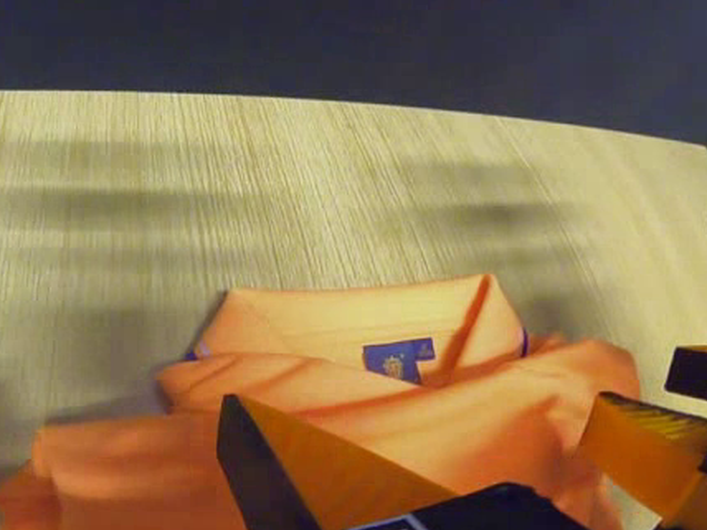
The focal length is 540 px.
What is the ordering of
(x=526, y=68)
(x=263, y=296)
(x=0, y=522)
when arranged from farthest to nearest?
(x=526, y=68), (x=263, y=296), (x=0, y=522)

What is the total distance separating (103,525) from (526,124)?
1.566ft

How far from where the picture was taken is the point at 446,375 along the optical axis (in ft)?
0.911

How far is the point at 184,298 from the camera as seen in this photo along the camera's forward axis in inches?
10.04

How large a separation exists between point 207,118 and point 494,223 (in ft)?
0.721

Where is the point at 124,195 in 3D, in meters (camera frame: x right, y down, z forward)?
(-0.128, -0.044, 0.275)

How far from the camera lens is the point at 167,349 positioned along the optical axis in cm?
23.8

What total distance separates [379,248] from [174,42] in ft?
0.644

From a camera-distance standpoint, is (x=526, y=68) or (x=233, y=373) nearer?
(x=233, y=373)

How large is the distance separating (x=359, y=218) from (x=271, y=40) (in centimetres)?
14.4

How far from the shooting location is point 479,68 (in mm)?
406

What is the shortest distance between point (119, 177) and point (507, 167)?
0.995 feet

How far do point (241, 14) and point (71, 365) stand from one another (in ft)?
0.844

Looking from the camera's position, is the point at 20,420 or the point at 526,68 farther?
the point at 526,68

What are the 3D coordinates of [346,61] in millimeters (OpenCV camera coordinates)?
(5, -160, 358)

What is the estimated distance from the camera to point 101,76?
30.4cm

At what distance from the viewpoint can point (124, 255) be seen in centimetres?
25.5

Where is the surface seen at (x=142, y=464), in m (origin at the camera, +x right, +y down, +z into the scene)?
(-0.076, 0.095, 0.192)

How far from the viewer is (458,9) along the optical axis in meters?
0.343

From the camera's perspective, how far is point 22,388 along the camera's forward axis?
0.199 m

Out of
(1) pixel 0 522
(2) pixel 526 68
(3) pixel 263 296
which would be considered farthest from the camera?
(2) pixel 526 68

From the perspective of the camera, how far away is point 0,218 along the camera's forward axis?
23.6cm
